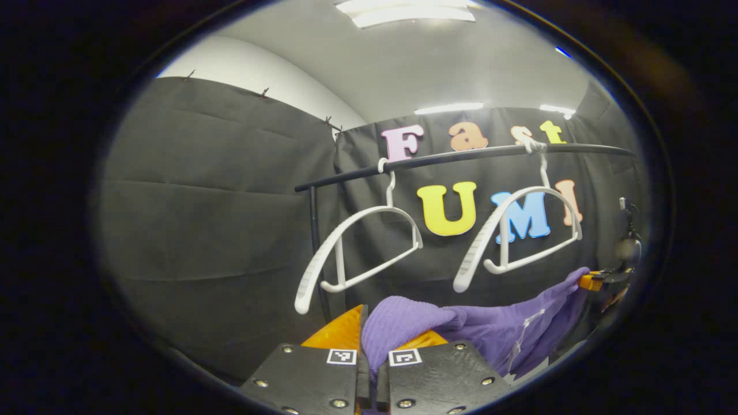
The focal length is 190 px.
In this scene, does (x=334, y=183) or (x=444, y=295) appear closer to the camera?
(x=334, y=183)

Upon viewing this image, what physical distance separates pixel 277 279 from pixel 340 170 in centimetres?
89.0

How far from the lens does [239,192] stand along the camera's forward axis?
67.3cm

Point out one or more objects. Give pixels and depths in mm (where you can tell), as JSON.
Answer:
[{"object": "purple knitted garment", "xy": [490, 328]}, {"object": "black rail", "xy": [460, 157], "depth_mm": 261}]

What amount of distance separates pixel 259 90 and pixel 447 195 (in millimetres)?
1400

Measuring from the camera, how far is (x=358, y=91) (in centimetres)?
225.8

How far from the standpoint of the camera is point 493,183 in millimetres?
792

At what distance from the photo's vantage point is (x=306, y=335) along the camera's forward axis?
0.740 metres

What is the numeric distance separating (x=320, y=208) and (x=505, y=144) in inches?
46.87

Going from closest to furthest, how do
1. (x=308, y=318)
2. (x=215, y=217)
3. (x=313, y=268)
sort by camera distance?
(x=313, y=268) < (x=215, y=217) < (x=308, y=318)

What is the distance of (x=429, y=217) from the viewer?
0.931 m

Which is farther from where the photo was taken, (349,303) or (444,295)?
(349,303)

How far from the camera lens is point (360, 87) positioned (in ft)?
7.107

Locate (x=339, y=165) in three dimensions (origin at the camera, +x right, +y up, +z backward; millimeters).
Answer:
(-207, 367, -1270)

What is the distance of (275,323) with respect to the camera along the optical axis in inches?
25.45

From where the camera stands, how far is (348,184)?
3.856ft

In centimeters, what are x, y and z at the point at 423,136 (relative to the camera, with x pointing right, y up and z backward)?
(36.0, 54.3, -107.7)

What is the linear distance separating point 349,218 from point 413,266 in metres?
0.767
